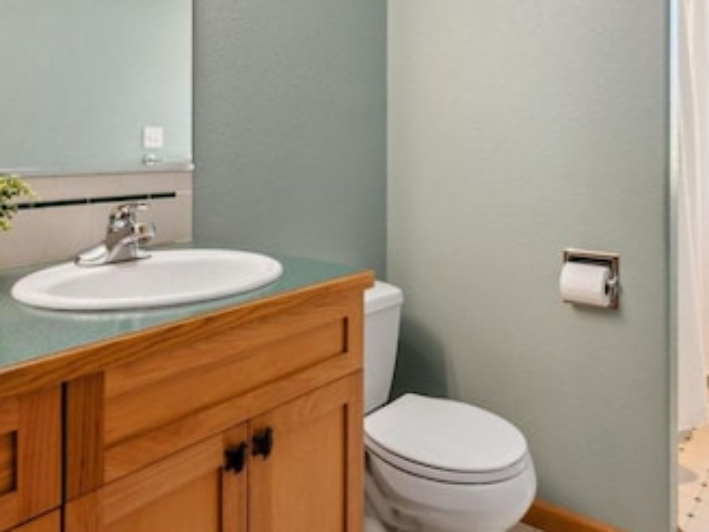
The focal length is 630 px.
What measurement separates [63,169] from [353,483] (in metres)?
0.88

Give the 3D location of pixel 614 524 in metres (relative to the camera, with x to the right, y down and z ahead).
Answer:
(0.72, 0.71, 1.88)

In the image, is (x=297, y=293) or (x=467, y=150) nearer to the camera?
(x=297, y=293)

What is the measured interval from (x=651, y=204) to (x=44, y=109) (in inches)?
59.4

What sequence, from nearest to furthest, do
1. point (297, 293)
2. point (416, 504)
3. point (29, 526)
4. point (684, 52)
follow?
point (29, 526) → point (297, 293) → point (416, 504) → point (684, 52)

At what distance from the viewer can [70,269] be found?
1205 mm

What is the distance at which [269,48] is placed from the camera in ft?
5.52

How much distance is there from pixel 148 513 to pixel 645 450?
139 centimetres

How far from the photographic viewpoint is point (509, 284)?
1.98 m

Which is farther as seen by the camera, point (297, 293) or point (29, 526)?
point (297, 293)

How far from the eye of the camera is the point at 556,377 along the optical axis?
1931mm

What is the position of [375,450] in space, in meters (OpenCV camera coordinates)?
(0.05, 0.45, 1.65)

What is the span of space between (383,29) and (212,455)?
5.10ft

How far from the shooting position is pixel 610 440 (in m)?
1.86

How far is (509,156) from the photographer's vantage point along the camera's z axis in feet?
6.30

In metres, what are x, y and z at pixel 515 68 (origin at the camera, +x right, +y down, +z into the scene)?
(0.49, -0.60, 1.87)

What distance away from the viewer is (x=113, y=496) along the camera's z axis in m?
0.89

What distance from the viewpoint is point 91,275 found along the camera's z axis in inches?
47.8

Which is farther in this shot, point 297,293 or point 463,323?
point 463,323

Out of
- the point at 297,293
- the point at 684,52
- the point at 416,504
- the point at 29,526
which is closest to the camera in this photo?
the point at 29,526

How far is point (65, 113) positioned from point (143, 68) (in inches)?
8.4

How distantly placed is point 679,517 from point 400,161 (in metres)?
1.40

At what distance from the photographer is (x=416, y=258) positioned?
2.17 m
